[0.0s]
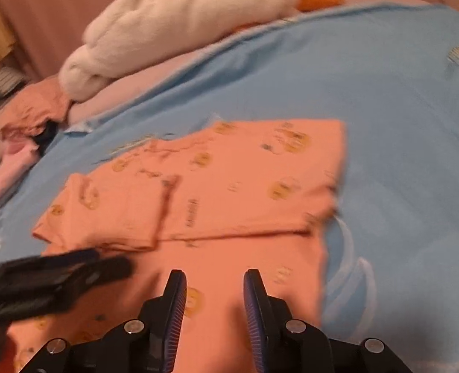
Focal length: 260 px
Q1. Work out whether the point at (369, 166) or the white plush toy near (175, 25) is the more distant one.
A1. The white plush toy near (175, 25).

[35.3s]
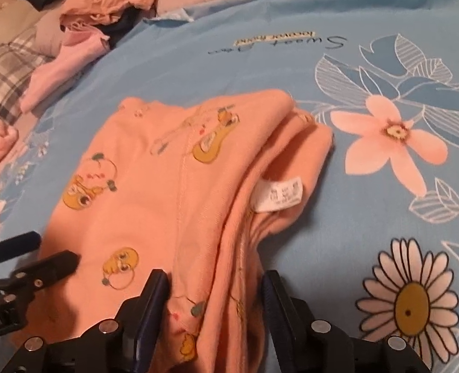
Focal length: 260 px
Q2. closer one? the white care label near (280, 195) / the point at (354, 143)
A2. The white care label near (280, 195).

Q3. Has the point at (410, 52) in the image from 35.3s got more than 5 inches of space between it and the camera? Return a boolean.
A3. True

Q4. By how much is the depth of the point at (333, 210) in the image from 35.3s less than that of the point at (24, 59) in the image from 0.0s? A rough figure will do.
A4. 42 inches.

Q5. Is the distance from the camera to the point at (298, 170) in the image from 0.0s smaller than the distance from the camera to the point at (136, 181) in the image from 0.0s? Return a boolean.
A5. True

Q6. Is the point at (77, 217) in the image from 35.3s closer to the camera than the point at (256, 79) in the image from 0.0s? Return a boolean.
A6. True

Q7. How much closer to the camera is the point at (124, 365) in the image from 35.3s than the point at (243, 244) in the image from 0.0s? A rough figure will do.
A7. 5 inches.

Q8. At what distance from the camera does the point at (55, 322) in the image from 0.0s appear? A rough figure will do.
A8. Approximately 8 inches.

